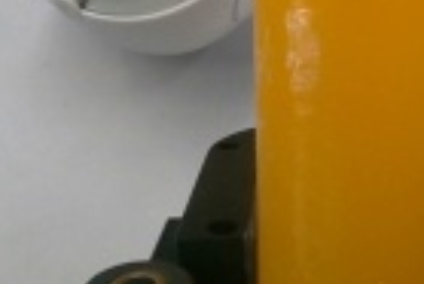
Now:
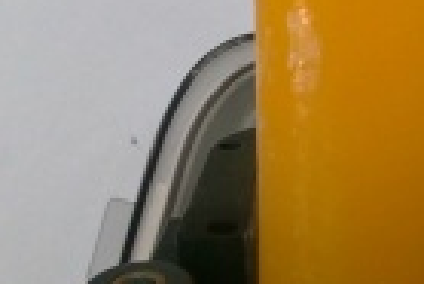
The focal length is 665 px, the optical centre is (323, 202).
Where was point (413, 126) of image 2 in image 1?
moved
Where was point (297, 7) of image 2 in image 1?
moved
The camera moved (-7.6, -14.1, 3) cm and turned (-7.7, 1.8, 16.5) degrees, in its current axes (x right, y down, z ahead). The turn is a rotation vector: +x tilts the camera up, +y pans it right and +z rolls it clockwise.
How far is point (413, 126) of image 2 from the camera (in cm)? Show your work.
Match in image 1: it moved, so can't triangulate
Estimated depth ≈ 7.5 cm
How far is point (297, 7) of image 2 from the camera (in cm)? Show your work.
Match in image 1: it moved, so can't triangulate
Estimated depth ≈ 7.6 cm
